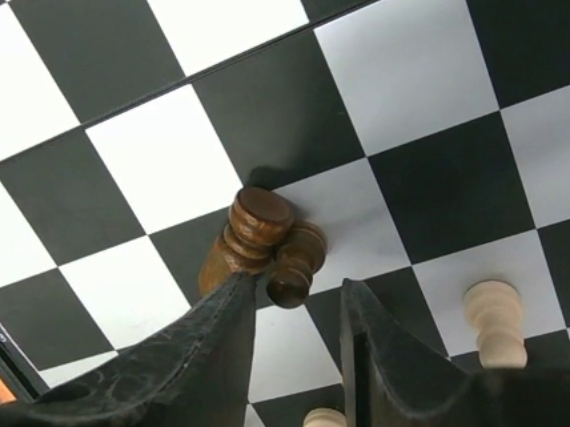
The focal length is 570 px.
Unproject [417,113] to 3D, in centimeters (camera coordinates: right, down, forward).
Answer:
(3.4, -2.5, 14.4)

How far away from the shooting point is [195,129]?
0.517ft

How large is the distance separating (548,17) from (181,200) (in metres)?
0.107

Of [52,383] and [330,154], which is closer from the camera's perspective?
[330,154]

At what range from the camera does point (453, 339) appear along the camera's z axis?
0.172 metres

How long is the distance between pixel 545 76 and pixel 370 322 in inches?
3.01

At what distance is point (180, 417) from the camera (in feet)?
0.244

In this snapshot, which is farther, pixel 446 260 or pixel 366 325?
pixel 446 260

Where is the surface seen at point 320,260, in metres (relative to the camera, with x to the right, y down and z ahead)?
(0.010, 0.013, 0.160)

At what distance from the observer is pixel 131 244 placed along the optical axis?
0.179 m

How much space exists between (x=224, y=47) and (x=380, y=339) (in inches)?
3.41

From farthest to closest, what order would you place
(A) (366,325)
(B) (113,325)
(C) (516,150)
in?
1. (B) (113,325)
2. (C) (516,150)
3. (A) (366,325)

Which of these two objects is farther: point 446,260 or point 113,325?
point 113,325

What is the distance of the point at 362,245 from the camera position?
16.3 cm

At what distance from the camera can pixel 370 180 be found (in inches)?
6.08

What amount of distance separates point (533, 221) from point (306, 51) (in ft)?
0.247

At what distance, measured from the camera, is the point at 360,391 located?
85 mm

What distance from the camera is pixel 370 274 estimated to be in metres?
0.168

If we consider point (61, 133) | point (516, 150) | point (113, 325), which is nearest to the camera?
point (516, 150)

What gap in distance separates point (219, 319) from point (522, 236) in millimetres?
90

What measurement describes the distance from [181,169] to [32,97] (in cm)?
4.6

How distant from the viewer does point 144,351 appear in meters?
0.096

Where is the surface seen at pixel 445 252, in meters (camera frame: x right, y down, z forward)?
(0.046, 0.011, 0.160)
